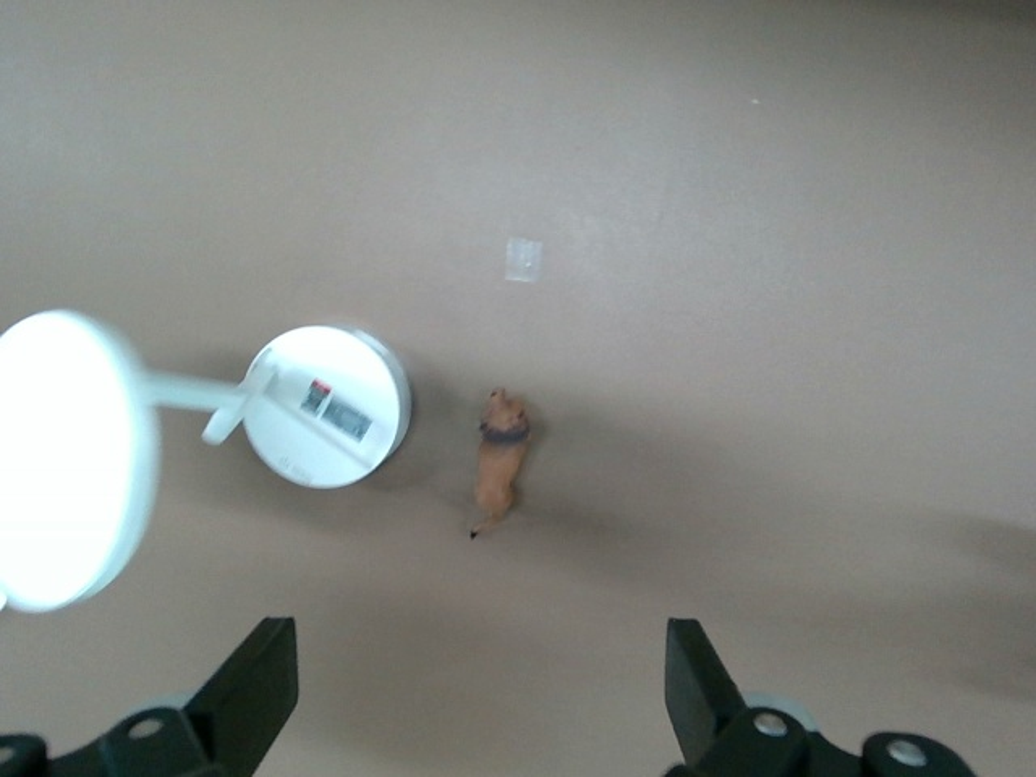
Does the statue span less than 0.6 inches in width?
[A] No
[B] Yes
A
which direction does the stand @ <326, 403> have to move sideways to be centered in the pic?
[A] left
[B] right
B
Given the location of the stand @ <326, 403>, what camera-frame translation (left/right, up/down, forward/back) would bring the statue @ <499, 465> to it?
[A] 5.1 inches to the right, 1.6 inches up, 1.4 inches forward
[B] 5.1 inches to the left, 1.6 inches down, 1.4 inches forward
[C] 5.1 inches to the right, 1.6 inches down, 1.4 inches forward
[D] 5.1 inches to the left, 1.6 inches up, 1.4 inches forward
D
